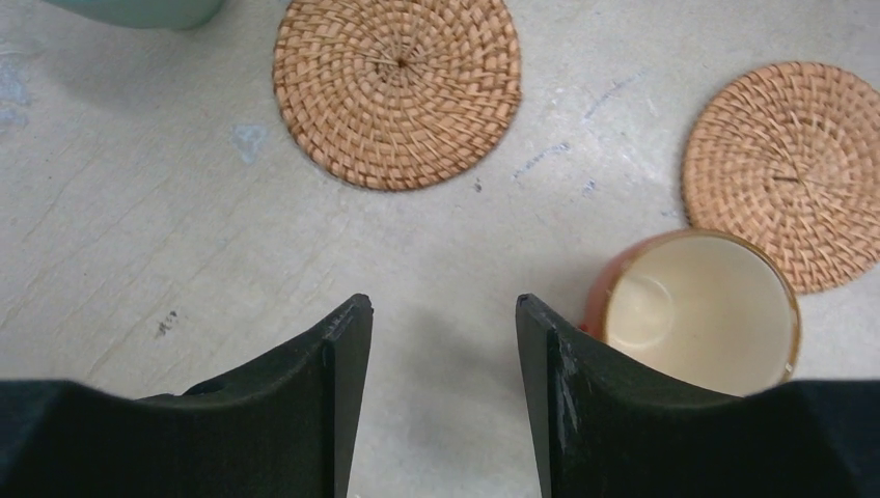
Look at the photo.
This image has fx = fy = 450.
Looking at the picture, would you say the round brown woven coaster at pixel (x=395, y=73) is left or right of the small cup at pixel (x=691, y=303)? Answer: left
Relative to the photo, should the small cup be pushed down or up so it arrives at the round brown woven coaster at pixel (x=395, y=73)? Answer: up
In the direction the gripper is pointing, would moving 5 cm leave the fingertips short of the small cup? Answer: No
